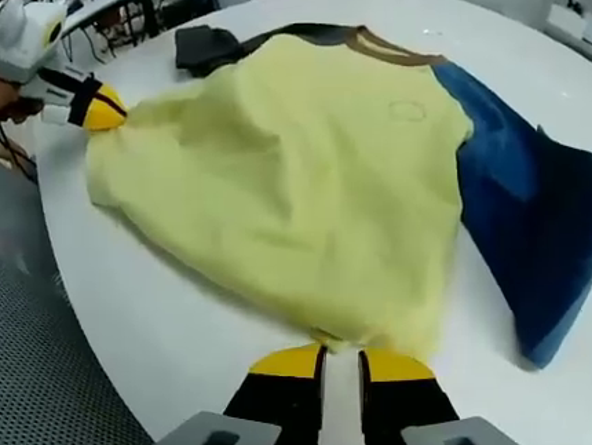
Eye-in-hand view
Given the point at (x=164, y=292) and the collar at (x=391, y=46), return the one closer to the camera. the point at (x=164, y=292)
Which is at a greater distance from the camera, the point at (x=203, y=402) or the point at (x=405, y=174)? the point at (x=405, y=174)
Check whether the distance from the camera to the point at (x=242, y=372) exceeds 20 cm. no
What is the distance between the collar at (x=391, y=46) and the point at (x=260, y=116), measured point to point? 25.4 cm
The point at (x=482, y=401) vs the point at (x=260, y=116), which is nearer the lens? the point at (x=482, y=401)
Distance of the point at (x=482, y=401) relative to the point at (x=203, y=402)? 13.7 cm
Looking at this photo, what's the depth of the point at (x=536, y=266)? 11.3 cm
